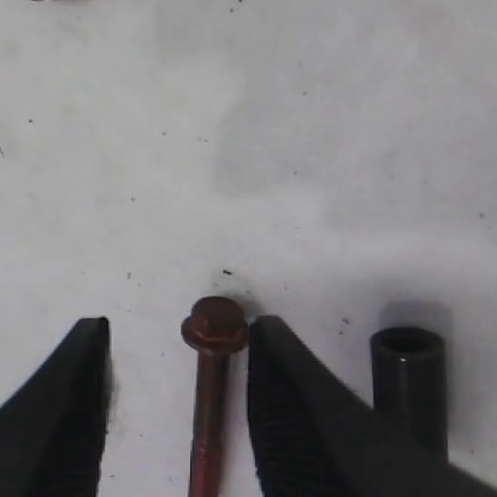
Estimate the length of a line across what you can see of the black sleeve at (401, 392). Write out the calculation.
Actual size ≈ 1.8 cm
Edge pixels: (373, 394), (446, 391)
Apparent size = √((446 - 373)² + (394 - 391)²) = 73 px
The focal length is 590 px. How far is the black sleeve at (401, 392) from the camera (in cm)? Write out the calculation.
Distance from the camera = focal length · actual size / apparent size = 590 · 1.8 / 73 = 14.5 cm
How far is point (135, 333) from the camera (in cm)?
19.6
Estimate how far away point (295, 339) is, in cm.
10.0
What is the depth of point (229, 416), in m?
0.189
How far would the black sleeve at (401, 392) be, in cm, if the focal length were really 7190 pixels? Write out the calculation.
Distance from the camera = focal length · actual size / apparent size = 7190 · 1.8 / 73 = 177.3 cm
